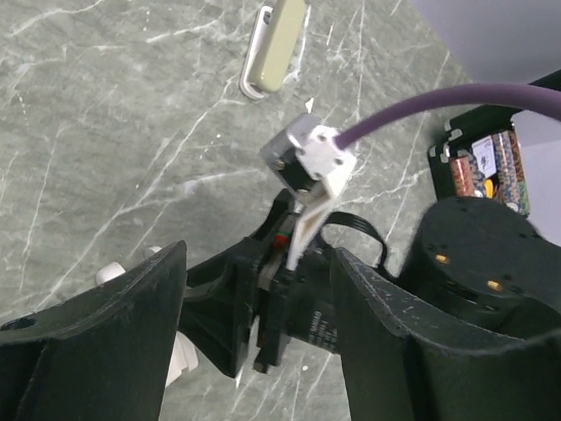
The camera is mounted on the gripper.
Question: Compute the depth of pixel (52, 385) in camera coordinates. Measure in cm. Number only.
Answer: 6.1

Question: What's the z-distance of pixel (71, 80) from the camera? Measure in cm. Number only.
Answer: 29.8

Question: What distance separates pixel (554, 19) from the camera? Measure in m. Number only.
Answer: 0.613

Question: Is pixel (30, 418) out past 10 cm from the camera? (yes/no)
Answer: No

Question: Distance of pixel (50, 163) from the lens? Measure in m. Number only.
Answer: 0.286

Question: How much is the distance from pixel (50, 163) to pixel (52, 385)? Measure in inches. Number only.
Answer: 10.5

